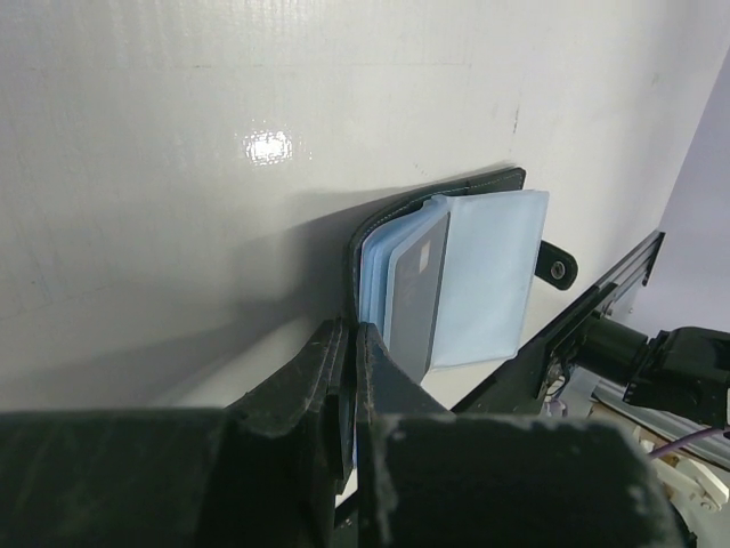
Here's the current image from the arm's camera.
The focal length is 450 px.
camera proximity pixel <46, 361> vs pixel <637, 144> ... pixel <46, 361>
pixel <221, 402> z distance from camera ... 148 mm
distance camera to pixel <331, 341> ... 117 mm
